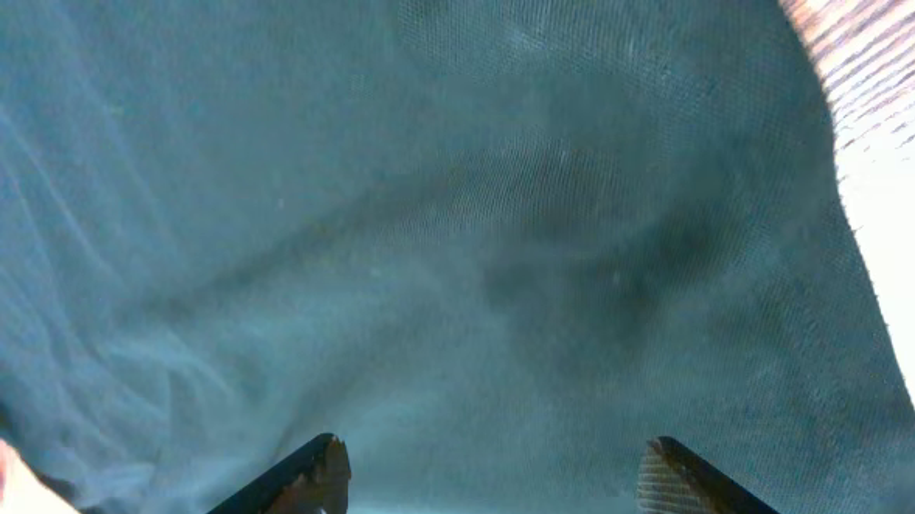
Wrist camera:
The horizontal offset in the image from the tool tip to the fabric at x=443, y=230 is 0.014 m left.
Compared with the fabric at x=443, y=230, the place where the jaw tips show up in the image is lower.
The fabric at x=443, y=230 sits 0.143 m from the camera.
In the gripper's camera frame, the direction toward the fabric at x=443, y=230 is up.
